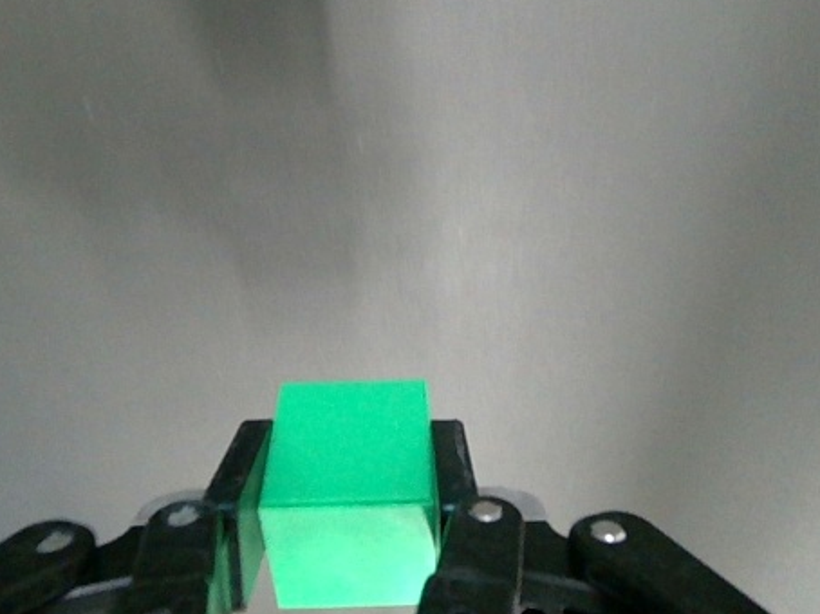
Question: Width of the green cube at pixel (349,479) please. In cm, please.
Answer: approximately 3 cm

